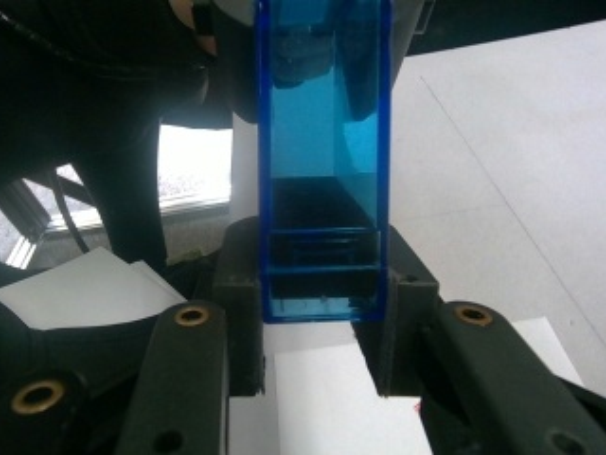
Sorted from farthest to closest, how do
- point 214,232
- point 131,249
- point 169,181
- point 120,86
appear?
point 169,181 → point 214,232 → point 131,249 → point 120,86

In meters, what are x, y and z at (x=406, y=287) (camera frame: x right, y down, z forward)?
(0.019, 0.011, 0.077)

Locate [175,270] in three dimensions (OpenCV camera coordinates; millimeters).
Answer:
(-126, 42, 395)

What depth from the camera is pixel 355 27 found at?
80mm

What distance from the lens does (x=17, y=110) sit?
0.931ft

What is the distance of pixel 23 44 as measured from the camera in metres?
0.260

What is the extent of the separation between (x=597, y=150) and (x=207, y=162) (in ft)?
4.277

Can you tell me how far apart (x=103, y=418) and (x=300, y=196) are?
0.053 meters

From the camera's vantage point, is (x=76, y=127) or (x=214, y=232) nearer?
(x=76, y=127)

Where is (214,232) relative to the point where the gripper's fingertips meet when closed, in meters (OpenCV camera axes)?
(-0.265, 0.008, 1.104)

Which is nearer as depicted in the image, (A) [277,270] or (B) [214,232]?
(A) [277,270]

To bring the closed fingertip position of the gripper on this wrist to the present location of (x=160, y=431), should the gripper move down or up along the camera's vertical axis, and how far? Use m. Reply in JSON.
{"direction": "down", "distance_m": 0.018}

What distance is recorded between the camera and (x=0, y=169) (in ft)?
1.023

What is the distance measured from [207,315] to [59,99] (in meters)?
0.294

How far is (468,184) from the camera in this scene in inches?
12.35

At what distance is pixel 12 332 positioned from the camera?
0.755 ft

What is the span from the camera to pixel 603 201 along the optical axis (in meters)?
0.287

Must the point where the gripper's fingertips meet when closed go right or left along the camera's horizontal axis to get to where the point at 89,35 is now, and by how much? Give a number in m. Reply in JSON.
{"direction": "left", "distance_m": 0.136}

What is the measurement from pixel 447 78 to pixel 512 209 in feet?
0.626

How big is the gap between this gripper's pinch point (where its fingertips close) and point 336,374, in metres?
0.133

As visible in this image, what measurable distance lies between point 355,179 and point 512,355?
1.62 inches

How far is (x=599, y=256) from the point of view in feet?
0.842

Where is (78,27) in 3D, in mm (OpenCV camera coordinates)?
(-141, -126, 247)

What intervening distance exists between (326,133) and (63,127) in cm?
29.9

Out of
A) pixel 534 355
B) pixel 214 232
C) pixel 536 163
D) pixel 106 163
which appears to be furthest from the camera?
pixel 214 232

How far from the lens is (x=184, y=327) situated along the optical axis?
0.068 metres

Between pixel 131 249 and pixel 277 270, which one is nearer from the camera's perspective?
pixel 277 270
